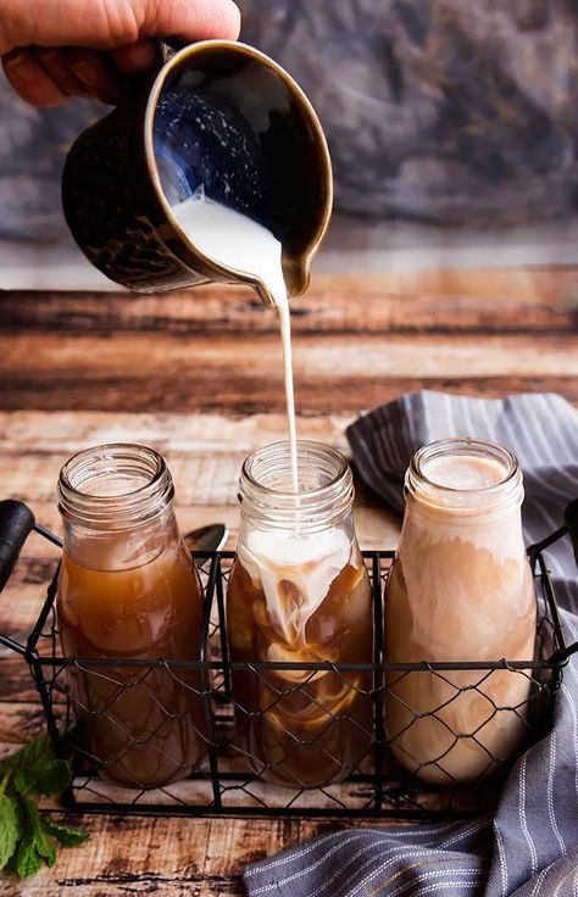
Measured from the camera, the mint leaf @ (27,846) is 66.6 cm away.
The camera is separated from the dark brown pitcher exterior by 59.5 cm.
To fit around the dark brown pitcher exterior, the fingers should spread 8.4 cm.
